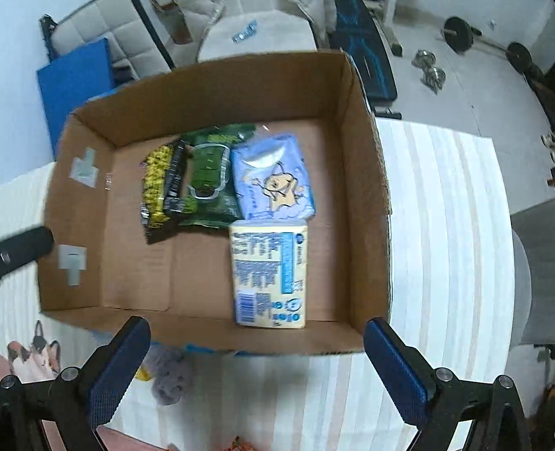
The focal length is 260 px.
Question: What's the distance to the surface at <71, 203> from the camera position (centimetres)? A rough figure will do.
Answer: Depth: 23 centimetres.

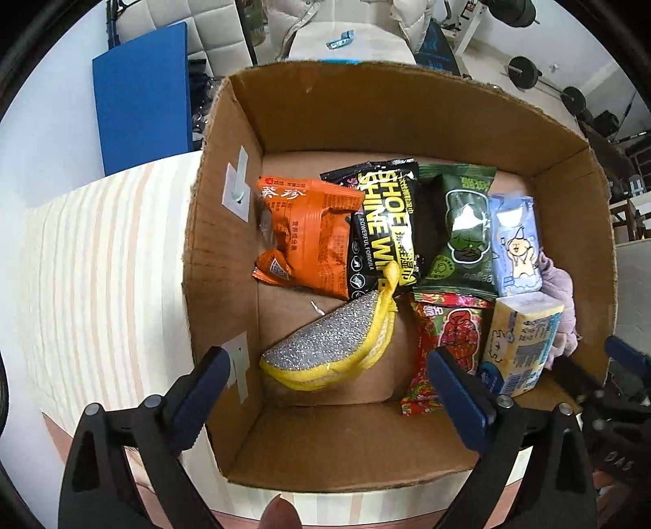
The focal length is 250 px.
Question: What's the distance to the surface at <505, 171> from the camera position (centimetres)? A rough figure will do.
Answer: Depth: 22 centimetres.

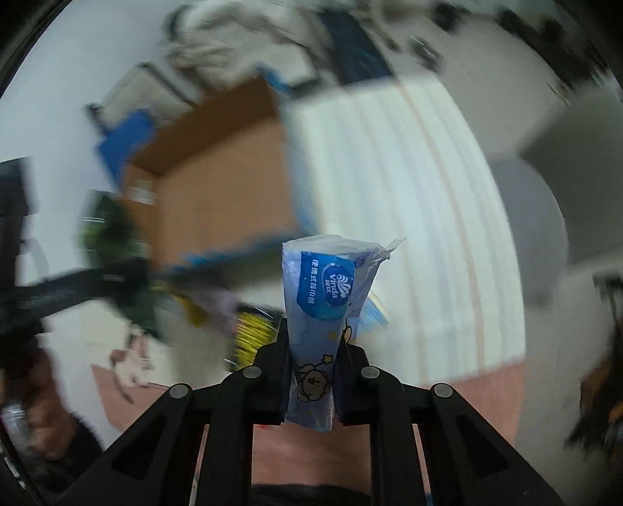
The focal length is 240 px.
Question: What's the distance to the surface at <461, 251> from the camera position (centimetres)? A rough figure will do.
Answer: Depth: 26 centimetres.

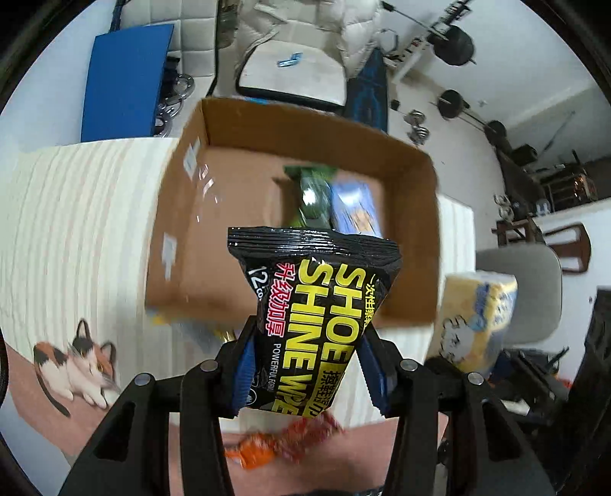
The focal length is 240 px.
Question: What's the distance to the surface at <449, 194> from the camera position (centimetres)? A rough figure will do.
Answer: Depth: 129 centimetres.

